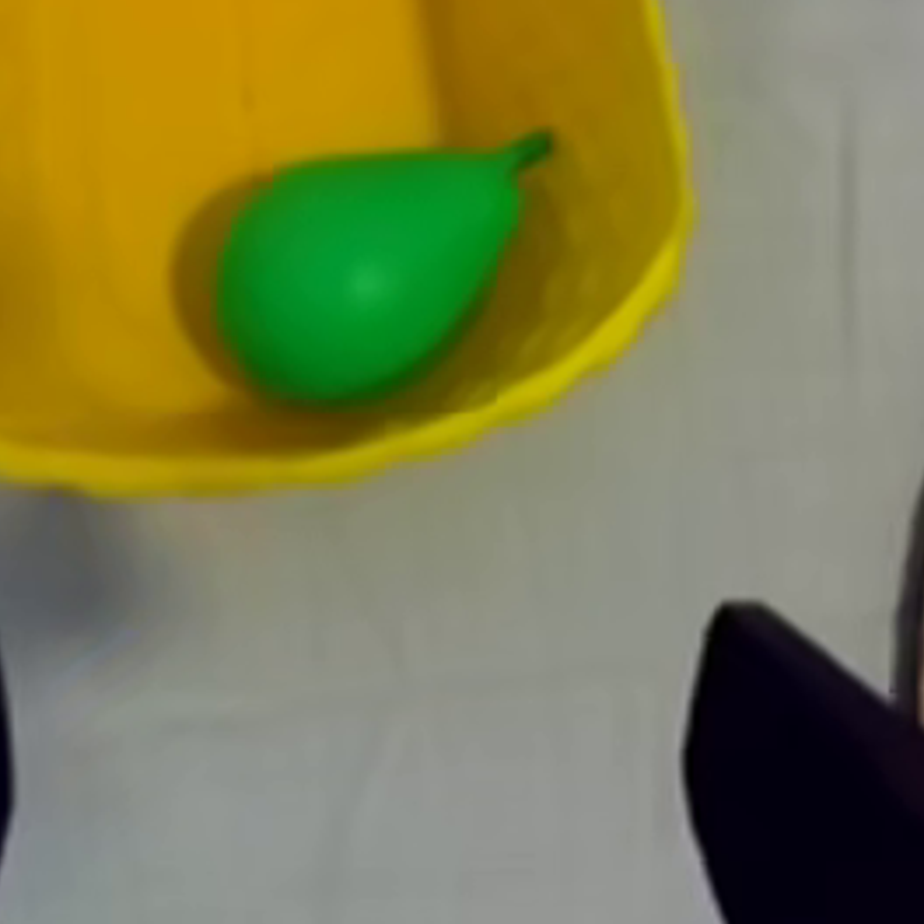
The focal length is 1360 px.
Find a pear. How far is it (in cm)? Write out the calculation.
Location: (362, 271)
Endpoints: (214, 295), (500, 264)
Apparent size = sqrt((500 - 214)^2 + (295 - 264)^2) = 288 px
Real size ≈ 7.4 cm
Distance from the camera = focal length * real size / apparent size = 1360 * 7.4 / 288 = 34.9 cm
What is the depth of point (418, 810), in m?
0.392
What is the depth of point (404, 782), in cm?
39.2
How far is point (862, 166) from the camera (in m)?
0.407
